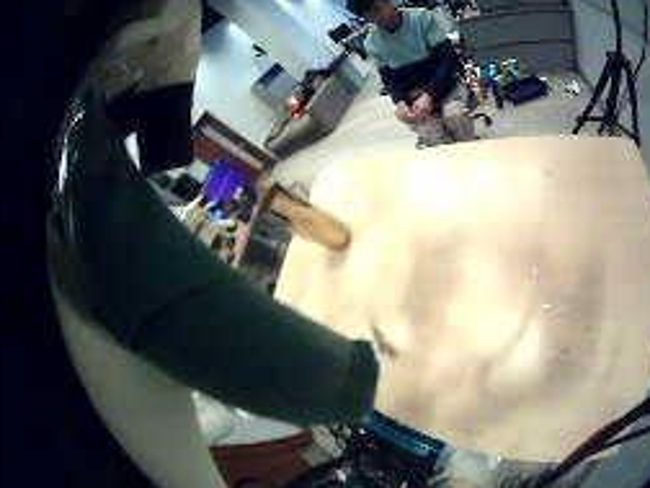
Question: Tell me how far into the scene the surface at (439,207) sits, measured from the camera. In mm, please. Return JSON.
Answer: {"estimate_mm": 428}

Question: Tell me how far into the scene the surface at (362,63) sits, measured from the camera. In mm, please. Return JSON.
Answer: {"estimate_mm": 2614}

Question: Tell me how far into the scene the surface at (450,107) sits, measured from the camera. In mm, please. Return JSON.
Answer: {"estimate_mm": 633}

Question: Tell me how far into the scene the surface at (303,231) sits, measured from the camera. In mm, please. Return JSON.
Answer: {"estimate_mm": 557}

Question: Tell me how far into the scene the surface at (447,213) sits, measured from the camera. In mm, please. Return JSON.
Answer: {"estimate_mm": 407}

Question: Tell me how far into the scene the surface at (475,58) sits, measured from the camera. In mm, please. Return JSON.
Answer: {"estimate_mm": 850}

